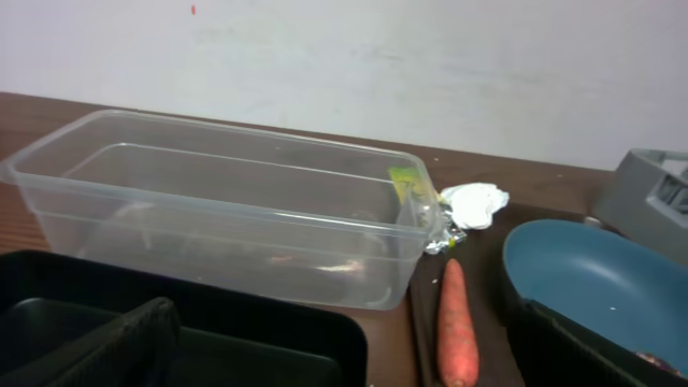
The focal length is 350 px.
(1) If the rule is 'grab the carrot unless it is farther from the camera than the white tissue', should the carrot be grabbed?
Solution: Yes
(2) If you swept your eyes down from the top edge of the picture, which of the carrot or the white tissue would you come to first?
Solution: The white tissue
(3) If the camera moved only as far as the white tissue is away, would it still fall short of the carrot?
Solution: No
